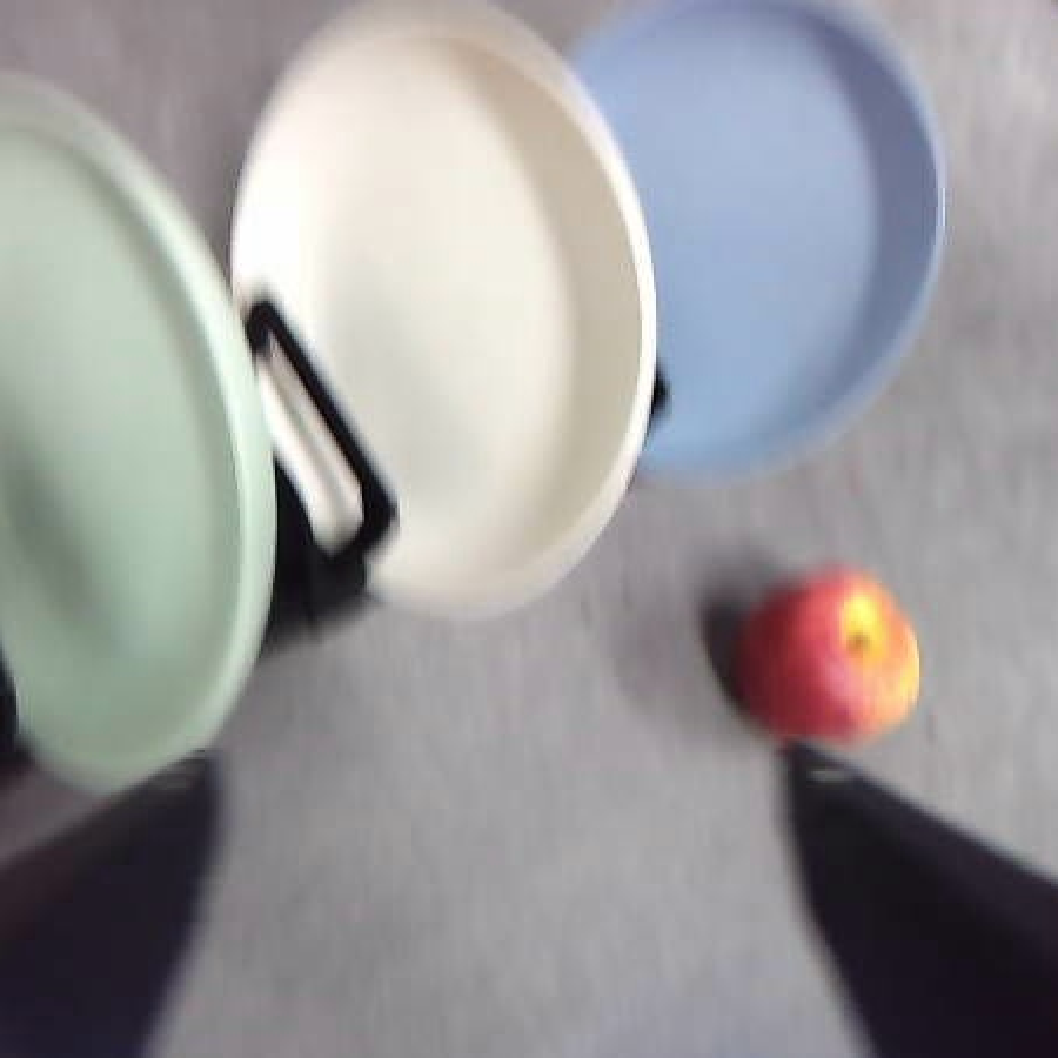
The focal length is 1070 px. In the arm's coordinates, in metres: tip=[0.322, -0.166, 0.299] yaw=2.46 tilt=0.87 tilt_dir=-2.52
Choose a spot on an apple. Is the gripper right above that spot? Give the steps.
Apple: at (828, 652)
Spot straight below the gripper: (262, 1001)
Error right in the picture ~ 0.210 m
Error up in the picture ~ 0.132 m
Picture right, in the arm's axes = (cos(yaw), sin(yaw)) = (cos(2.46), sin(2.46)) = (-0.777, 0.630)
Picture up, in the arm's axes = (-sin(yaw), cos(yaw)) = (-0.630, -0.777)
Move = error right * picture right + error up * picture up = 0.210 * (-0.777, 0.630) + 0.132 * (-0.630, -0.777) = (-0.246, 0.030) m
Goal = tip + move = (0.322, -0.166) + (-0.246, 0.030) = (0.076, -0.136) m
Distance to move = sqrt((-0.246)**2 + 0.030**2) = 0.248 m
Lined up (within 0.02 m)? 0.248 >= 0.02, so no
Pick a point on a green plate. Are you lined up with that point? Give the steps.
Green plate: at (71, 405)
Spot straight below the gripper: (262, 1001)
Error right in the picture ~ -0.086 m
Error up in the picture ~ 0.165 m
Picture right, in the arm's axes = (cos(yaw), sin(yaw)) = (cos(2.46), sin(2.46)) = (-0.777, 0.630)
Picture up, in the arm's axes = (-sin(yaw), cos(yaw)) = (-0.630, -0.777)
Move = error right * picture right + error up * picture up = -0.086 * (-0.777, 0.630) + 0.165 * (-0.630, -0.777) = (-0.037, -0.182) m
Goal = tip + move = (0.322, -0.166) + (-0.037, -0.182) = (0.285, -0.348) m
Distance to move = sqrt((-0.037)**2 + (-0.182)**2) = 0.186 m
Lined up (within 0.02 m)? 0.186 >= 0.02, so no
